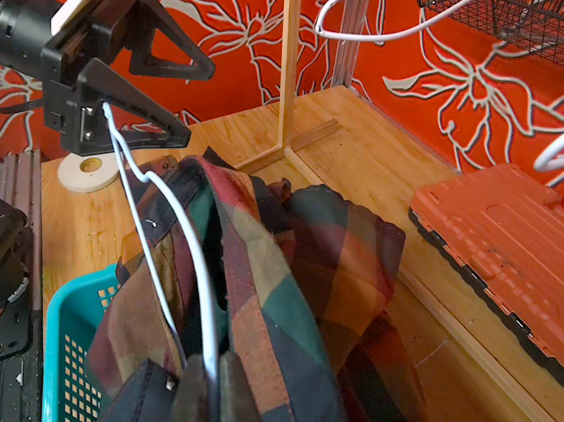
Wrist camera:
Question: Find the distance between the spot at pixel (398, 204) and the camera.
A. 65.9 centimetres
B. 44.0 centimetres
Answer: A. 65.9 centimetres

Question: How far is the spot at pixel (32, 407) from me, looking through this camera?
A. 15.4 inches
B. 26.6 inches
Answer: A. 15.4 inches

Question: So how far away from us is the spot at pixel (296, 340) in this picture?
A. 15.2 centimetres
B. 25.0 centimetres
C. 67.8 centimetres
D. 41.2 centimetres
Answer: A. 15.2 centimetres

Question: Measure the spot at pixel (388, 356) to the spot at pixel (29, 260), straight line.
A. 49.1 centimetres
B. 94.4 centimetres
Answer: A. 49.1 centimetres

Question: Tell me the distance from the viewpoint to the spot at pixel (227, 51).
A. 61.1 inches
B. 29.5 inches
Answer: B. 29.5 inches

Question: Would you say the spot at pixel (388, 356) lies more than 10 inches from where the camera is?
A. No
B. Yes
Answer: B. Yes

